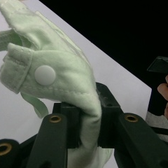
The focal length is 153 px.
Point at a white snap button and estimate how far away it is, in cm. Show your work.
Location: (44, 75)
Opposite edges: (34, 75), (55, 75)
Size in pixels = 55 − 34 = 21 px
Physical size ≈ 1.1 cm
Distance = focal length × physical size ÷ size in pixels = 153 × 1.1 ÷ 21 = 8.0 cm
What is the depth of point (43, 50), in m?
0.077
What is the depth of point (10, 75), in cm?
8.3
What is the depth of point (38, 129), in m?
0.259
